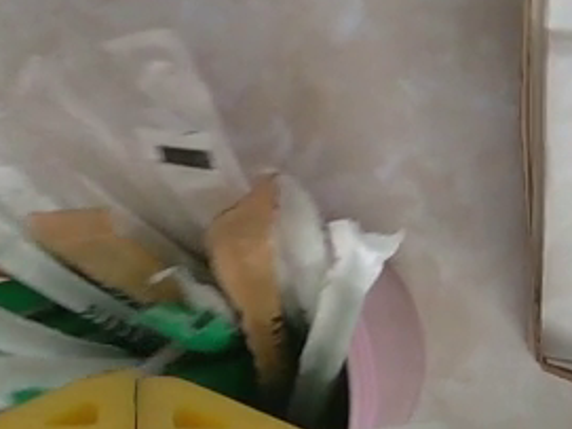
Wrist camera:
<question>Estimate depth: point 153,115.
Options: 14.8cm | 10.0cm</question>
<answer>14.8cm</answer>
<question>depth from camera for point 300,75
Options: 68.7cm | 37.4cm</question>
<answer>37.4cm</answer>
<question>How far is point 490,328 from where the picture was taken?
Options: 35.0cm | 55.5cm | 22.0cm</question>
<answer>35.0cm</answer>
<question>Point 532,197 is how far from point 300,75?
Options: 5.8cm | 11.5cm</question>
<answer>11.5cm</answer>
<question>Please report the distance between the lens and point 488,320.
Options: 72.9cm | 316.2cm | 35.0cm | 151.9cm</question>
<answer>35.0cm</answer>
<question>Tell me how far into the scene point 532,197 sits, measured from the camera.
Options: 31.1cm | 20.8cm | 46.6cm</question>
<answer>31.1cm</answer>
